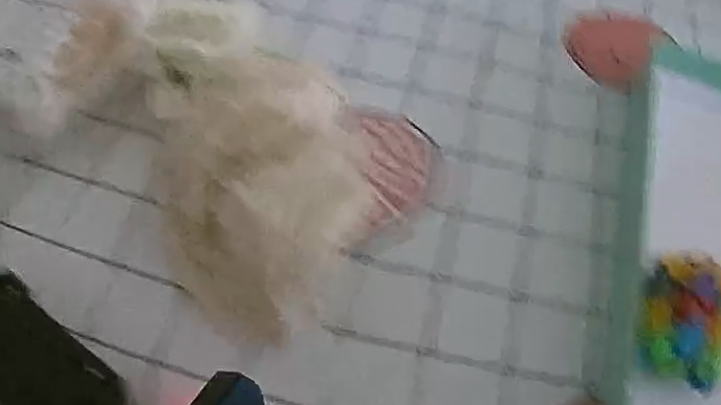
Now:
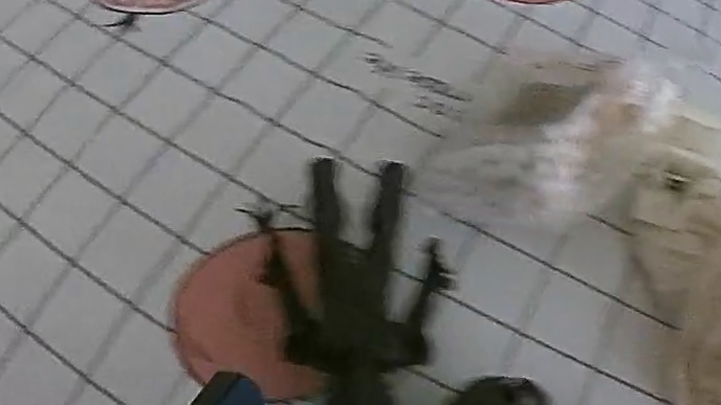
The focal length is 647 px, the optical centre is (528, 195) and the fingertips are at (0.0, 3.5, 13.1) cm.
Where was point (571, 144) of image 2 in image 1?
[49, 62]
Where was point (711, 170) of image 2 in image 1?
[197, 51]
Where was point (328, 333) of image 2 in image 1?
out of view
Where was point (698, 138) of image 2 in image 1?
[201, 28]
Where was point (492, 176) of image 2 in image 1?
[1, 107]
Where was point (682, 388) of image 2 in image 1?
[189, 269]
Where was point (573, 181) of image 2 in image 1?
[57, 94]
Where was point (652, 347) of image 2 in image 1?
[165, 235]
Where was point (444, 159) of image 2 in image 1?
out of view
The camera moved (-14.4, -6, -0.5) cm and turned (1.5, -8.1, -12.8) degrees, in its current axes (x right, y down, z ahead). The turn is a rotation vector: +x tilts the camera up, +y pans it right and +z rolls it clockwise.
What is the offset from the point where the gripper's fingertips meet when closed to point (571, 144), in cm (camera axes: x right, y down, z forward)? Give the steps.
In image 1: (49, 62)
Lens distortion: too large to triangulate
Depth by eye ≈ 20.8 cm
Right of the camera = (x - centre x) * depth / focal length = (571 - 528) * 20.8 / 647 = 1.4 cm
Down from the camera = (y - centre y) * depth / focal length = (144 - 195) * 20.8 / 647 = -1.6 cm
From the fingertips = (right, down, depth) - fingertips = (1.4, -1.6, 20.8) - (0.0, 3.5, 13.1) = (1.4, -5.1, 7.7) cm
Would closing now pinch that exact spot? no
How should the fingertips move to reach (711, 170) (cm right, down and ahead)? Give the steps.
In image 1: (197, 51)
Lens distortion: too large to triangulate
Depth by eye ≈ 23.1 cm
Right of the camera ≈ 6.7 cm
Down from the camera ≈ -0.9 cm
From the fingertips = (right, down, depth) - fingertips = (6.7, -0.9, 23.1) - (0.0, 3.5, 13.1) = (6.7, -4.4, 10.0) cm
Would closing now pinch that exact spot? no
